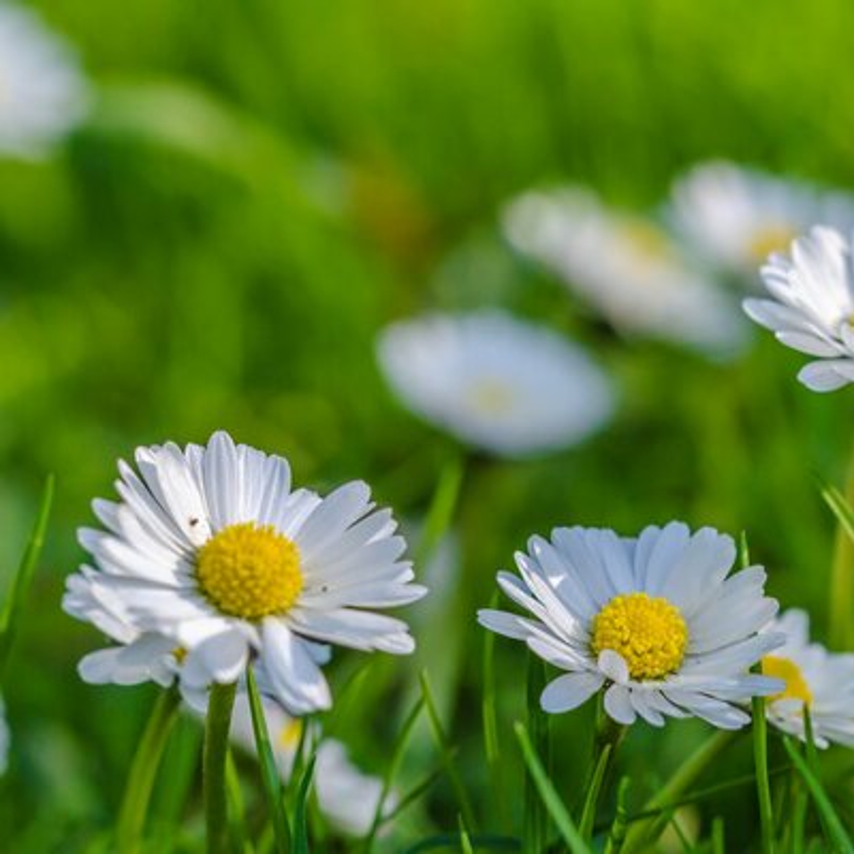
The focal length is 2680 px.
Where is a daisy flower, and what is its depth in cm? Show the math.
Location: (244, 566)
Edge pixels: (82, 532), (419, 596)
Apparent size = sqrt((419 - 82)^2 + (596 - 532)^2) = 343 px
Actual size ≈ 2.2 cm
Distance = focal length * actual size / apparent size = 2680 * 2.2 / 343 = 17.2 cm
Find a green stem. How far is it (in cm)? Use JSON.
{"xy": [842, 541], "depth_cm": 20.8}
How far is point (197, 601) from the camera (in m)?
0.173
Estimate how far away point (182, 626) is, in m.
0.168
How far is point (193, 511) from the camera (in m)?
0.179
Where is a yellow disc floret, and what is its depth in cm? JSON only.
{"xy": [250, 571], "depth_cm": 17.3}
